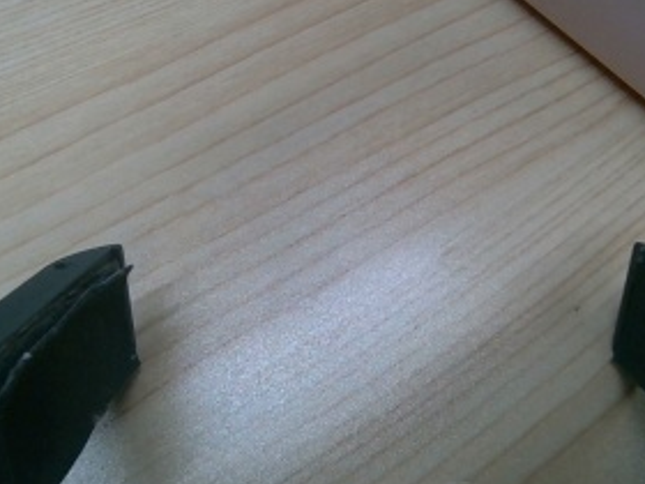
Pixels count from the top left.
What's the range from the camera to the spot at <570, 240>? roughly 4.4 in
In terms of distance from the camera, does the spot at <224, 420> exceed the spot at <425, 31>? nope
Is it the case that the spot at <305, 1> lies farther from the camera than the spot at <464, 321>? yep
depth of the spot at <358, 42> roughly 5.4 in
